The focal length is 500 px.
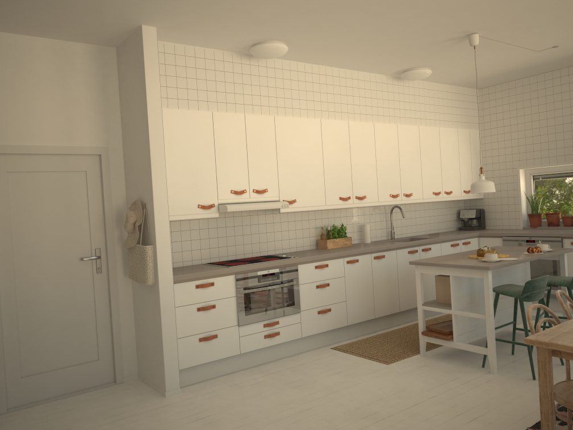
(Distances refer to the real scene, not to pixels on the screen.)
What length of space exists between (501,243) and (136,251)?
4.52 metres

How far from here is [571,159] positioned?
613cm

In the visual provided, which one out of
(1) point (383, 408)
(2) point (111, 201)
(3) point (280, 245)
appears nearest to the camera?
(1) point (383, 408)

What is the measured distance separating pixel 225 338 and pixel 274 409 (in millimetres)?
921

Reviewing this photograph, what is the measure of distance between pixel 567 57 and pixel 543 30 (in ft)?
4.22

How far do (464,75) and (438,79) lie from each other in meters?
0.31

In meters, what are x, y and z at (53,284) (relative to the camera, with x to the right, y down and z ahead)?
(-1.88, 0.56, 4.07)

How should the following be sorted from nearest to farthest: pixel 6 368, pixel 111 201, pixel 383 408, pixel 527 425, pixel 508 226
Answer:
pixel 527 425 < pixel 383 408 < pixel 6 368 < pixel 111 201 < pixel 508 226

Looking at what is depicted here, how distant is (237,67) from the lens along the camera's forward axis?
186 inches

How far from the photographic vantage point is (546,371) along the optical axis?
2331mm

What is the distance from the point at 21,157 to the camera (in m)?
3.95

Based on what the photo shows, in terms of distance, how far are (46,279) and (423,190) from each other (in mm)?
4348

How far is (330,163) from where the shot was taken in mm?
5374

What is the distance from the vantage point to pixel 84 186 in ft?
13.9

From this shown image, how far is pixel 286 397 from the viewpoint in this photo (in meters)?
3.79

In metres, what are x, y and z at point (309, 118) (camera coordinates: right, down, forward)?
(0.24, -1.00, 5.22)

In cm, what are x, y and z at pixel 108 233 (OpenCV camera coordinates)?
(-152, 15, 429)

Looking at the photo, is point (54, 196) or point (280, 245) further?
point (280, 245)

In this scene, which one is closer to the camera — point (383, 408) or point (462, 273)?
point (383, 408)

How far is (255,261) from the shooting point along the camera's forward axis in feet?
15.5

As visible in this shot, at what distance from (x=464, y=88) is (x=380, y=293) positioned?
3.25 meters

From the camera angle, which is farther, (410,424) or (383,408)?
(383,408)

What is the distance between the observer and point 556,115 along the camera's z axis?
623 cm
